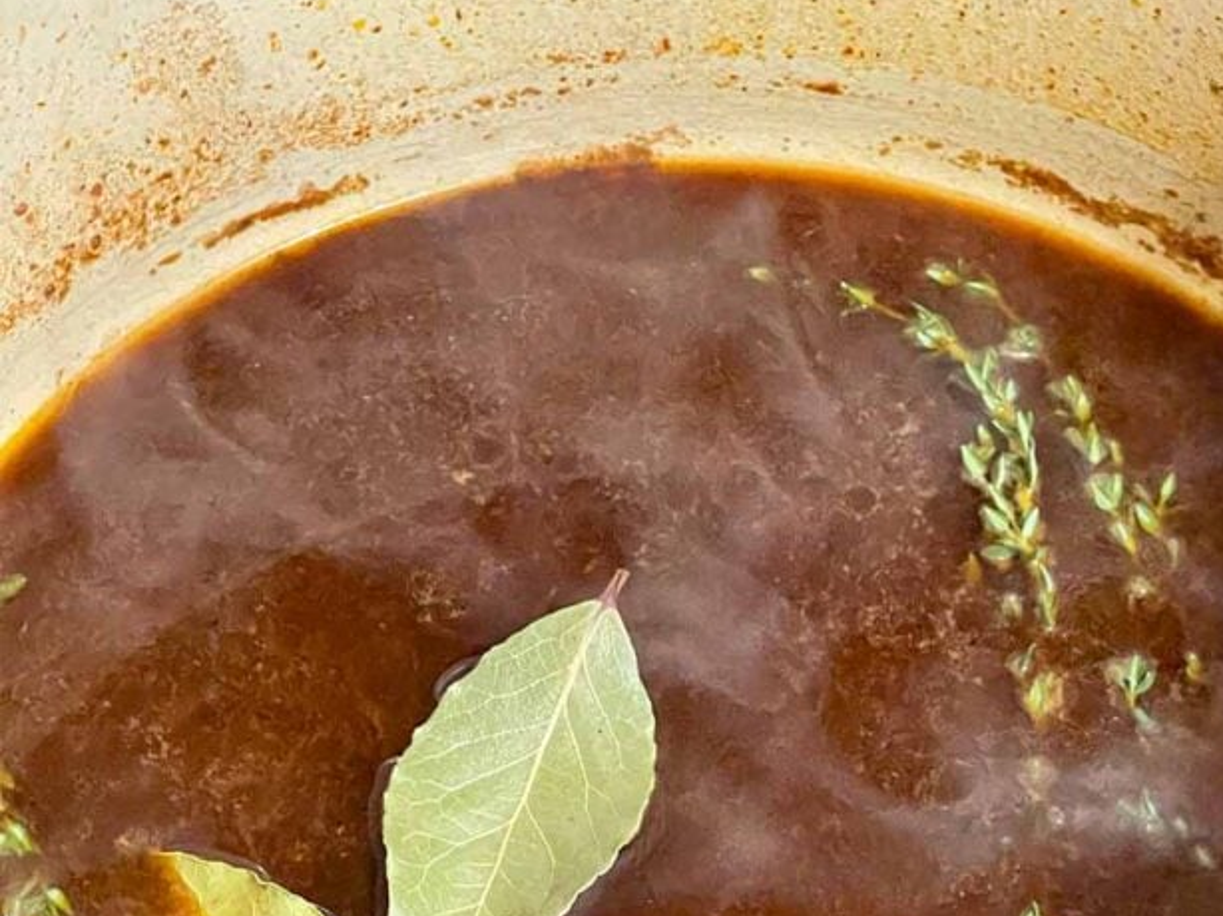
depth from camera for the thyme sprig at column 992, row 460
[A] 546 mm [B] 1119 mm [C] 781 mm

A

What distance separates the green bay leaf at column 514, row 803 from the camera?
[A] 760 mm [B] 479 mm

B

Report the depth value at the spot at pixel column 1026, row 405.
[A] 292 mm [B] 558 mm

B

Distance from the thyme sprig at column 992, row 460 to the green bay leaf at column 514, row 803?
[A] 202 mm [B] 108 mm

B

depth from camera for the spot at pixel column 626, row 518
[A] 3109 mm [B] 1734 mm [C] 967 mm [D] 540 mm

D

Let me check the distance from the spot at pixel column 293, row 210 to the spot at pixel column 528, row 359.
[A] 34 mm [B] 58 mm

B

